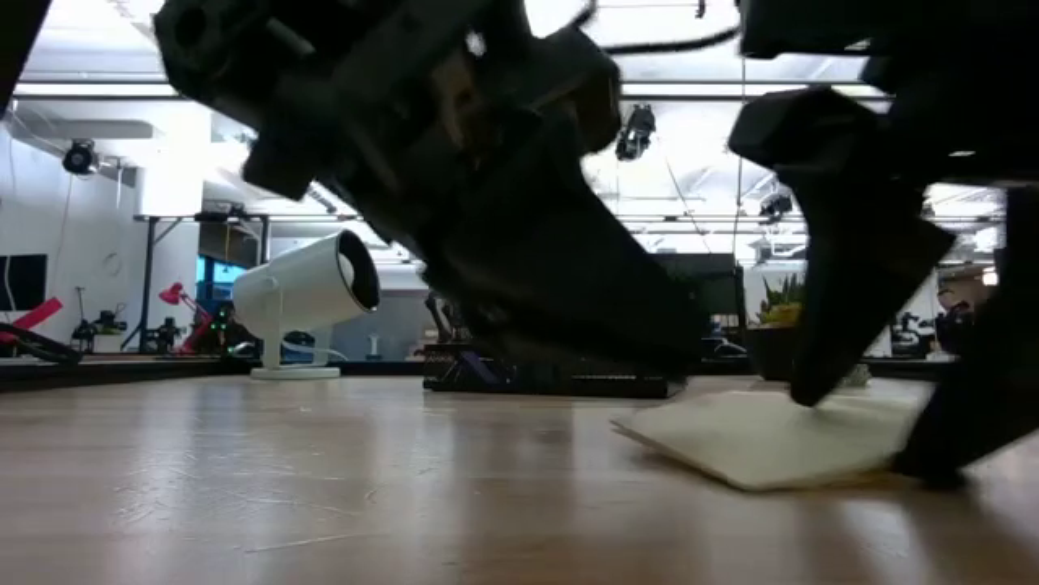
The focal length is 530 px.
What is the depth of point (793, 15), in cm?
11.4
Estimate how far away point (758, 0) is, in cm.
12.6
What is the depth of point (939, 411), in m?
0.125
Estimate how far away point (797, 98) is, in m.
0.179
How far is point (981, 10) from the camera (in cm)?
9.9
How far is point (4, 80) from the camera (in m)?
0.365
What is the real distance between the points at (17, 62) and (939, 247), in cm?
54.1
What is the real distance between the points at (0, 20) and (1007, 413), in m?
0.548
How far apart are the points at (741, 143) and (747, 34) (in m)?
0.077
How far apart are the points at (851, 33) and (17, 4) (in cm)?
49.0
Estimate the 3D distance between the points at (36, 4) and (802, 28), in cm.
48.2
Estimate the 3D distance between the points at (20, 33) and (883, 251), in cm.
52.1
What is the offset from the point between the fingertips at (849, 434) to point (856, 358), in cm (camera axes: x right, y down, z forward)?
1.3, -2.0, 1.8
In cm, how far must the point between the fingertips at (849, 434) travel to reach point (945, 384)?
3.6
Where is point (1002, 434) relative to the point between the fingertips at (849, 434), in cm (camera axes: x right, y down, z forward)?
1.6, -0.8, -3.1
